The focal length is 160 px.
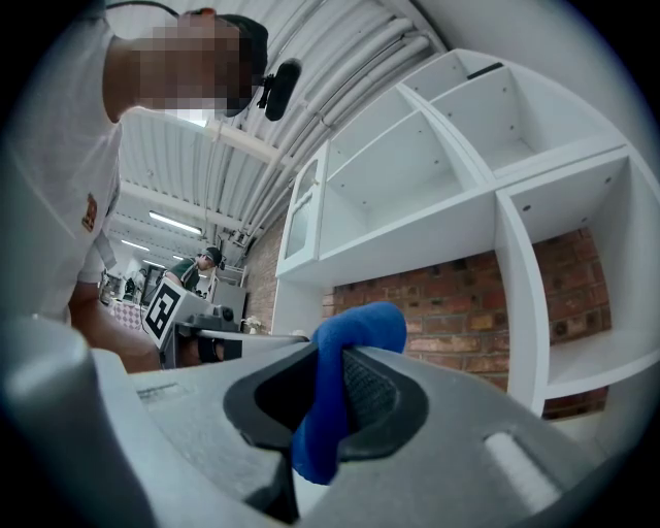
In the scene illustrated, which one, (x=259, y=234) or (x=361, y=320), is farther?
(x=259, y=234)

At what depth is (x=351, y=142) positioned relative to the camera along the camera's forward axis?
0.655 metres

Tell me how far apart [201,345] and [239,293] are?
8.690 ft

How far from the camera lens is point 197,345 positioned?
0.121m

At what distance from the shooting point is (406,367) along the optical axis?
62 mm

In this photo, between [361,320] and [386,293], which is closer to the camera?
[361,320]

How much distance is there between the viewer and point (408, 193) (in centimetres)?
53.3

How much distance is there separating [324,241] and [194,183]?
307.0 cm

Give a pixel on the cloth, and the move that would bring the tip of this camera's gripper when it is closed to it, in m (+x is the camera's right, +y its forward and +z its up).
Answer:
[356, 335], offset (0.025, -0.003, 0.001)

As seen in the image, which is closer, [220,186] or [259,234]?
[220,186]

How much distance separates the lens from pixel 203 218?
2.526m

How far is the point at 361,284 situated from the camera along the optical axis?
70.0 cm

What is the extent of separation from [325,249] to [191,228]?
3392 millimetres

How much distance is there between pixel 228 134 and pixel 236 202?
1.501 meters

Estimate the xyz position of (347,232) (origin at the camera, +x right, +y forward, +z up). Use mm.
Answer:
(61, 557, 109)

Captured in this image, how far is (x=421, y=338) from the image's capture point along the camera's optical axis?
43.1cm

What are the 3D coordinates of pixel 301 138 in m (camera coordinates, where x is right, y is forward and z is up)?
(-0.279, 1.272, 1.211)

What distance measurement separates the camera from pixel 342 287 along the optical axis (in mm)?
793
